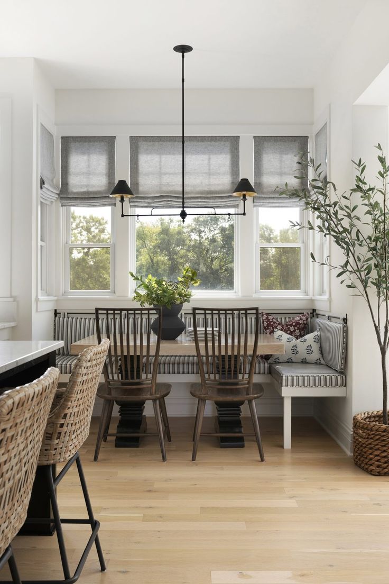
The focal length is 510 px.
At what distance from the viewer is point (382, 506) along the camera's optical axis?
8.86 ft

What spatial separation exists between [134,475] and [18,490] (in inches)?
81.6

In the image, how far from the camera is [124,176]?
4793mm

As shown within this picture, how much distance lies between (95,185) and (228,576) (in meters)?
3.66

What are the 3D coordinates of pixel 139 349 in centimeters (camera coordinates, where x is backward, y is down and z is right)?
(-358, 41, -39)

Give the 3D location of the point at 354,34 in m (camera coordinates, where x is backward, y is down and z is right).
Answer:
(-3.56, -1.81, 1.13)

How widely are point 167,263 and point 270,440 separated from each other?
1909mm

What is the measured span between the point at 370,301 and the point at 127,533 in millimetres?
2181

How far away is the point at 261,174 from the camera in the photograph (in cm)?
478

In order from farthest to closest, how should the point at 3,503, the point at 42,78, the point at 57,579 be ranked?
the point at 42,78 > the point at 57,579 > the point at 3,503

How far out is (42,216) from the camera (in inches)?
185

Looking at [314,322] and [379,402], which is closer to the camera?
[379,402]

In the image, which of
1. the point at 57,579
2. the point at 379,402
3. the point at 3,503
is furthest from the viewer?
the point at 379,402

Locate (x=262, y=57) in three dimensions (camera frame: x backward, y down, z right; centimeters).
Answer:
(-413, -191, 56)

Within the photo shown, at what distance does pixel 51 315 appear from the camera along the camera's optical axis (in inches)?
182

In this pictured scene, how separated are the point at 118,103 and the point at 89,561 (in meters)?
3.93

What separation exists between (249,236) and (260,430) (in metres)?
1.78

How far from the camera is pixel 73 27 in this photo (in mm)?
3645

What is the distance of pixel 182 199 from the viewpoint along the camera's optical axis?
441cm

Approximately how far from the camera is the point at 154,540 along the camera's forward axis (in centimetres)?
233

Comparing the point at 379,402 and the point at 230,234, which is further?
the point at 230,234

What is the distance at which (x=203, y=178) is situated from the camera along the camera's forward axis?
477 centimetres

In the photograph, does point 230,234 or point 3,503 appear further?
point 230,234
